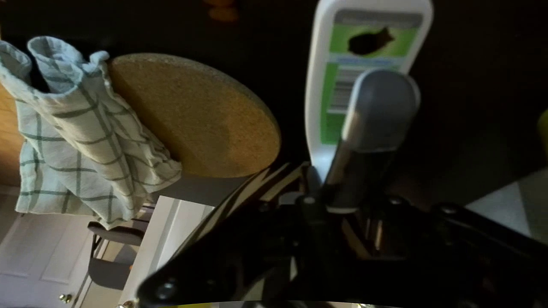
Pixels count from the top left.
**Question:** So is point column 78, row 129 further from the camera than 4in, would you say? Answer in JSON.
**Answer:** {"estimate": true}

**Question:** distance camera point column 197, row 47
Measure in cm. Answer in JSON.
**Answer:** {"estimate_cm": 22.1}

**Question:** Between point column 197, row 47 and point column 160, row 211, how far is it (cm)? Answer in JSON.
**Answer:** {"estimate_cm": 119.9}

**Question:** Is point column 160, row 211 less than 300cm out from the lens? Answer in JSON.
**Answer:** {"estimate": true}

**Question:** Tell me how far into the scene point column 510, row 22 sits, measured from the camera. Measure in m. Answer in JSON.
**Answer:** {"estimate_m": 0.172}

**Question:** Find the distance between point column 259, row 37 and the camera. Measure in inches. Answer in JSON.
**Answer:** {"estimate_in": 8.1}

